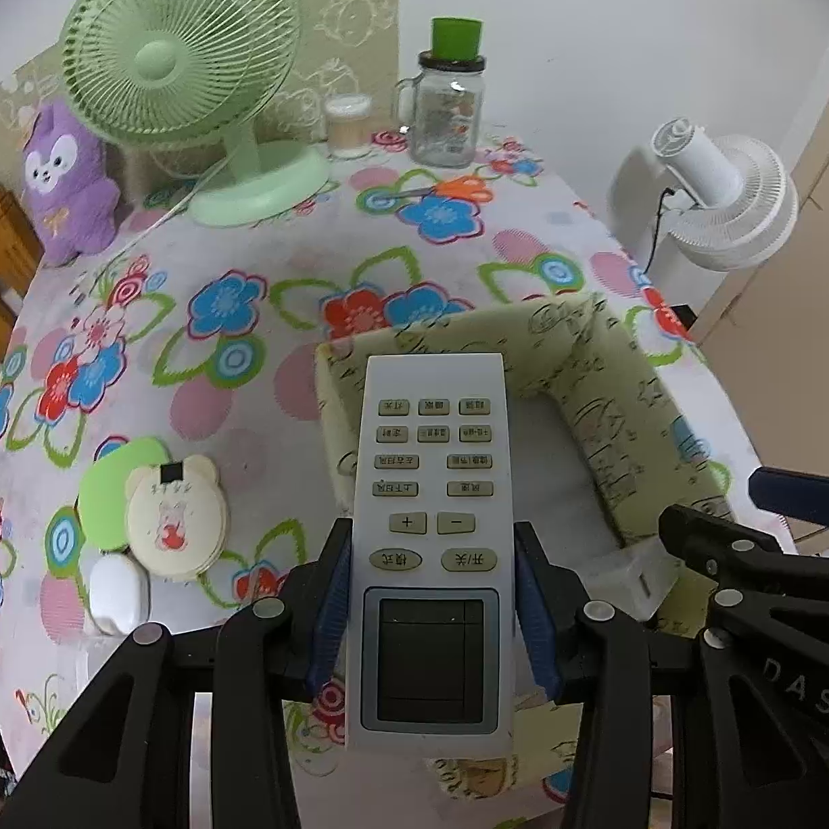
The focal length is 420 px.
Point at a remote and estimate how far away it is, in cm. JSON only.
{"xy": [431, 629], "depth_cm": 9.5}
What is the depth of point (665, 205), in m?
0.555
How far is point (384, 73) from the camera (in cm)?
40.0
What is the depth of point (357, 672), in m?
0.091
